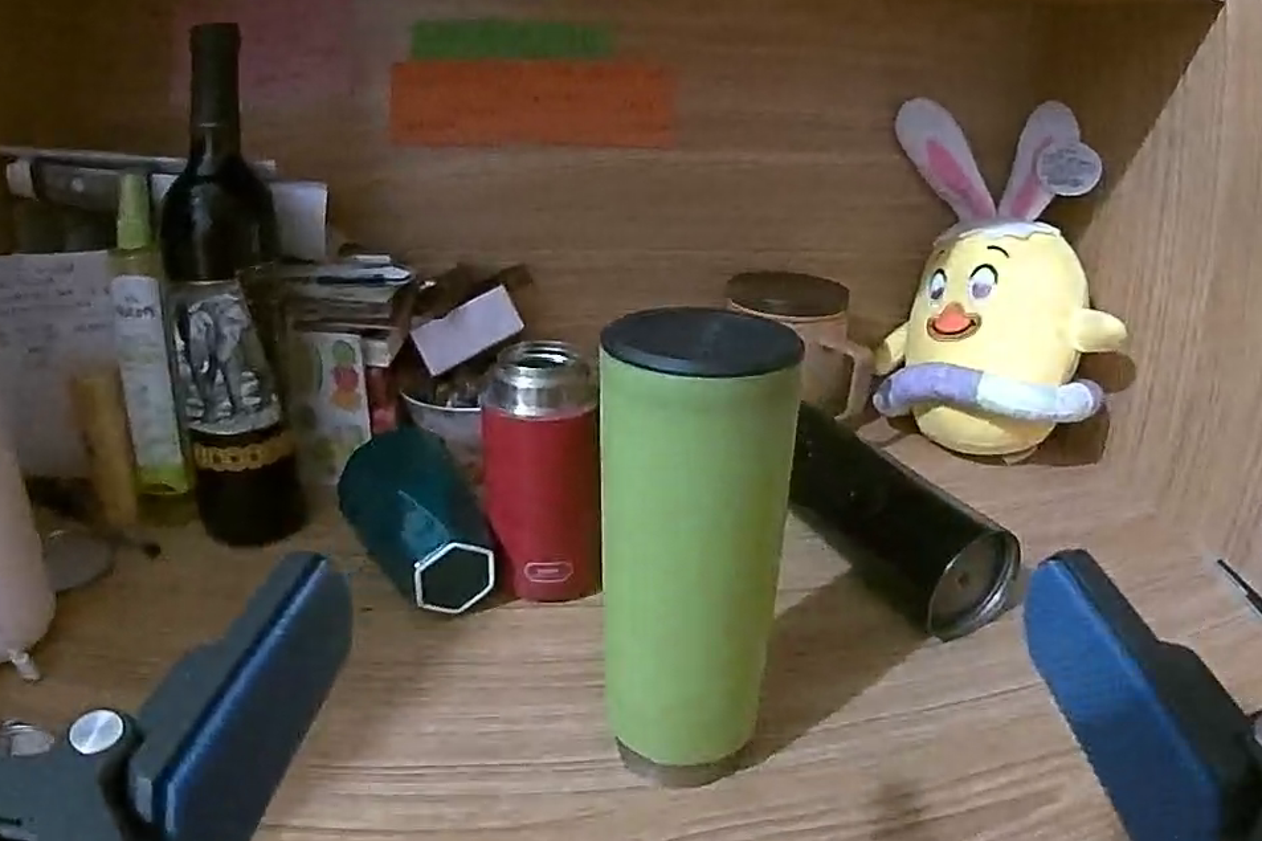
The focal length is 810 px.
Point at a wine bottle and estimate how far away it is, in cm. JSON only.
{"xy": [215, 215], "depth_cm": 37.6}
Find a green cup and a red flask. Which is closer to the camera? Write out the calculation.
Green cup: pixel (701, 388), depth ≈ 23.6 cm
Red flask: pixel (539, 400), depth ≈ 37.8 cm
Compare the depths: 23.6 < 37.8
Answer: green cup
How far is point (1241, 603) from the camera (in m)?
0.389
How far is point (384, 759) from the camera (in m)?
0.285
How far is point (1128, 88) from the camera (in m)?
0.530
